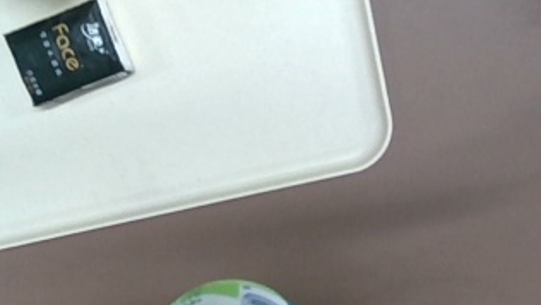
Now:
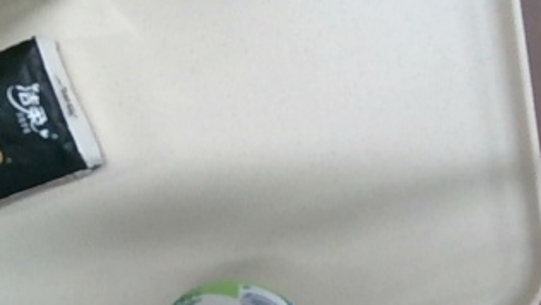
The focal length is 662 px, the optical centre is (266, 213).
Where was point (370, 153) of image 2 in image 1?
[286, 63]
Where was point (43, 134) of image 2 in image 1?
[101, 51]
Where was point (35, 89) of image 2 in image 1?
[96, 26]
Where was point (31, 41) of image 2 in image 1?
[94, 0]
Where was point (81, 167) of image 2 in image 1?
[121, 70]
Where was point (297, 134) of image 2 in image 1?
[243, 52]
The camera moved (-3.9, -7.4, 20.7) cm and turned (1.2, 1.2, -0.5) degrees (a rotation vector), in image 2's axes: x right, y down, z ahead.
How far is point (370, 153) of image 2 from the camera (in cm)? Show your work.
Match in image 1: (286, 63)
Lens distortion: small
Without the rotation = (286, 63) rotated by (-1.2, -1.2, 0.5) degrees = (273, 78)
Disparity in x = 273 - 370 = -97 px
Pixels from centre = 273 - 266 = 7 px
Depth = (focal length · move right - pixels from centre · move ahead) / disparity = (662 · (-3.9) - 7 · 20.7) / (-97) = (-2581.8 - 144.9) / (-97) = -2726.7 / (-97) = 28.1 cm
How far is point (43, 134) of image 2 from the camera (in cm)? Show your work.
Match in image 1: (101, 51)
Lens distortion: small
Without the rotation = (101, 51) rotated by (-1.2, -1.2, 0.5) degrees = (88, 63)
Disparity in y = 63 - 134 = -71 px
Pixels from centre = 63 - 213 = -150 px
Depth = (focal length · move down - pixels from centre · move ahead) / disparity = (662 · (-7.4) - (-150) · 20.7) / (-71) = (-4898.8 - (-3105)) / (-71) = -1793.8 / (-71) = 25.3 cm
